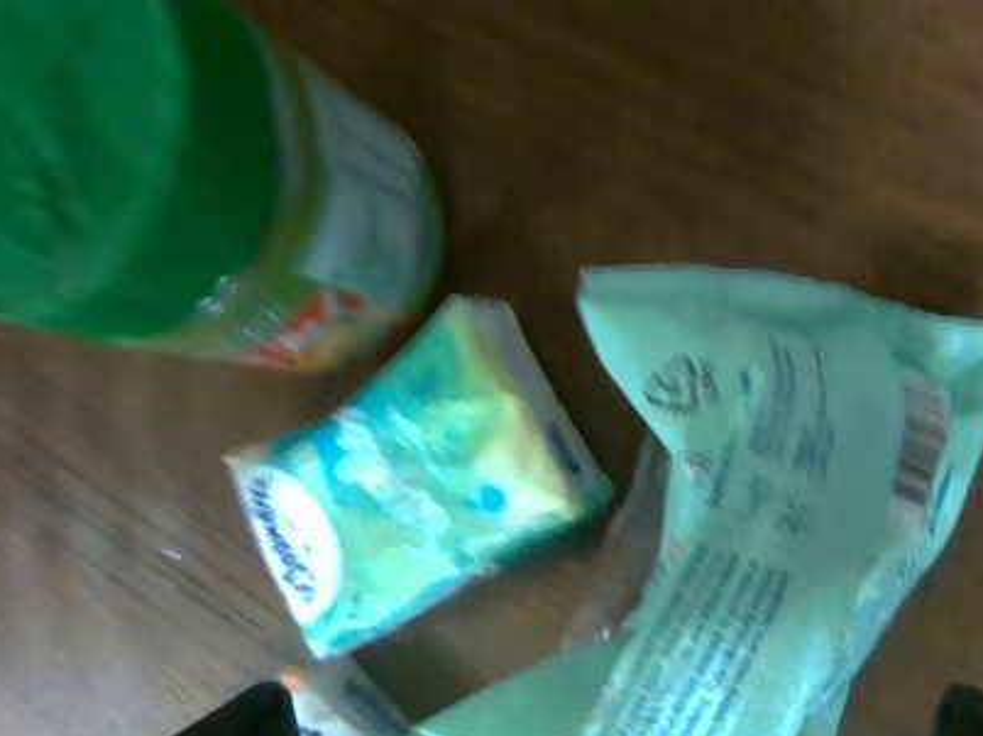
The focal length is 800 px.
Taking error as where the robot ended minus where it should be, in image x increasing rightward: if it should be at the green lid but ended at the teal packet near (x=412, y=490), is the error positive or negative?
positive
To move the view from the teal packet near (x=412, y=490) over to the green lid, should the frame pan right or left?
left
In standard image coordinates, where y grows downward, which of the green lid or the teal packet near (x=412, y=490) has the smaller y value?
the green lid
